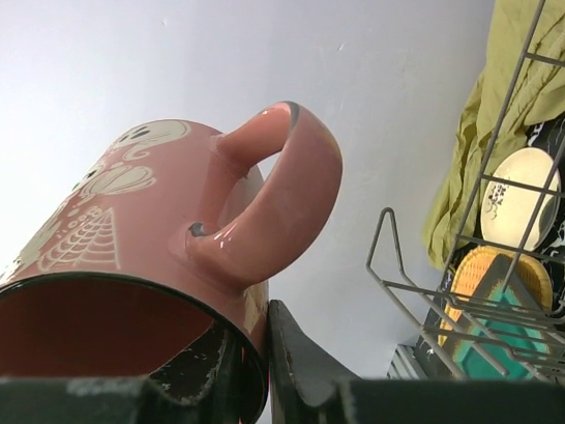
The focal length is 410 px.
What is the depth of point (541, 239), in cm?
49.0
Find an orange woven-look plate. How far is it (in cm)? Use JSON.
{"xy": [477, 260], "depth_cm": 60.2}
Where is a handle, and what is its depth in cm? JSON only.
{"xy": [287, 216], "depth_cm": 9.7}
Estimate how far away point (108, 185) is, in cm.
12.1
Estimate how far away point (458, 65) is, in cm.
69.9
